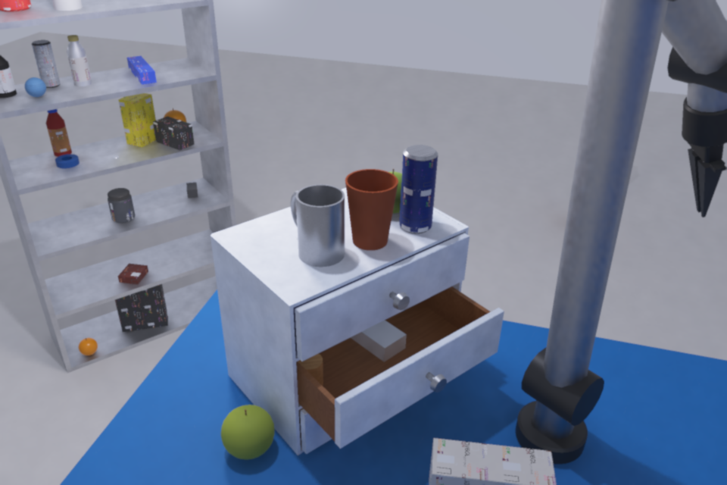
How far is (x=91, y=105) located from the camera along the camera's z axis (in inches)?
178.90

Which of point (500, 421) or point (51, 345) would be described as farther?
point (51, 345)

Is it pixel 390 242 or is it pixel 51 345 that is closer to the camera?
pixel 390 242

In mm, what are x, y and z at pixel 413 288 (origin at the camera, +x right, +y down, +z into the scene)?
(79, 72, 994)

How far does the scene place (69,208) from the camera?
10.739 ft

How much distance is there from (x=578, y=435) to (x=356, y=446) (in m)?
0.35

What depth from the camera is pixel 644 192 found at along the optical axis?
3.54 metres

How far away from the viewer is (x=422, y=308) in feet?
3.82

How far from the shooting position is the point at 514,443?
1.04 meters

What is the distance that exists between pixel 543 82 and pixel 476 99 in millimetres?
761

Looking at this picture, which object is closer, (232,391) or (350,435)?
(350,435)

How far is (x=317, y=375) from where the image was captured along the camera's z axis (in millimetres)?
967

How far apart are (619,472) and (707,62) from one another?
618mm

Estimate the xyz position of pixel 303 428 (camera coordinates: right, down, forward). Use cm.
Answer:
(-9.3, 28.6, 97.7)

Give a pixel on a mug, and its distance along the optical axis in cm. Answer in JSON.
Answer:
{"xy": [319, 224], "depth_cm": 89.4}

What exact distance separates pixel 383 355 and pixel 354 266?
0.19m

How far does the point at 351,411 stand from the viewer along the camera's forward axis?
2.852 feet

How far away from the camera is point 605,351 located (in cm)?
123.2

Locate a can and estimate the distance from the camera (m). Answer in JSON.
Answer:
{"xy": [418, 188], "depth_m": 0.970}
